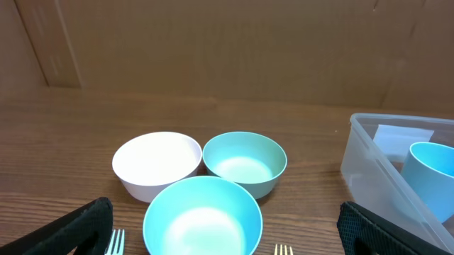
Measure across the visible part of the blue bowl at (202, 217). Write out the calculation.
Real span: about 11.9 cm
Opposite edges: (145, 215), (261, 215)
Span in the image = 261 - 145 = 116 px
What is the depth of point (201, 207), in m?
0.289
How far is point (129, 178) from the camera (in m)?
0.320
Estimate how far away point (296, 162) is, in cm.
39.6
